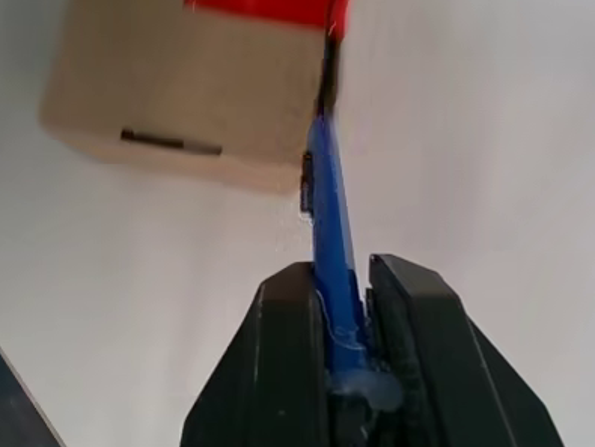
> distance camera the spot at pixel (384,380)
7 centimeters
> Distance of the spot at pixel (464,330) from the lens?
7 centimeters
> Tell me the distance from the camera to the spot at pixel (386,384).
7 centimeters
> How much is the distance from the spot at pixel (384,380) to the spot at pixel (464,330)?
1 centimeter
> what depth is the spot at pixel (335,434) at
6 centimeters
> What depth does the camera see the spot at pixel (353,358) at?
7 centimeters
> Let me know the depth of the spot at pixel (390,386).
7 centimeters
